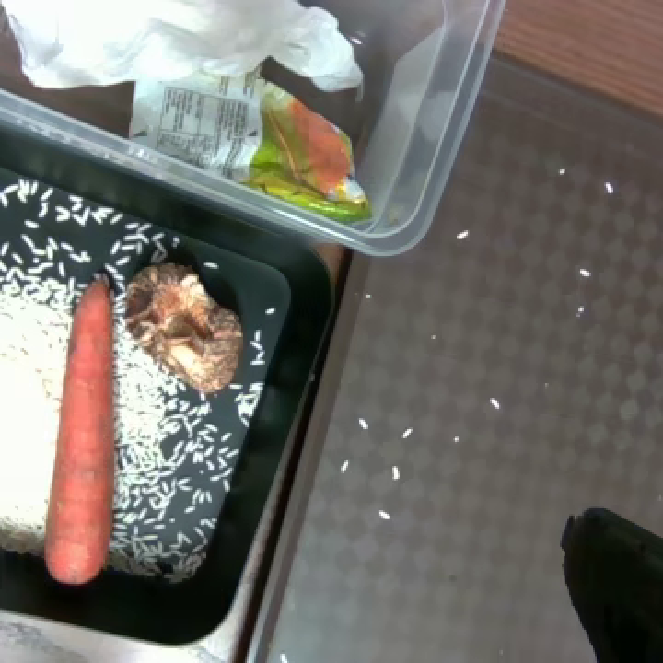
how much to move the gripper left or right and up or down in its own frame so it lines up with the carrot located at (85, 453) 8.7 cm to the left; 9.1 cm down.
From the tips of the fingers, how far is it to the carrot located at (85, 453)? Roughly 18.9 cm.
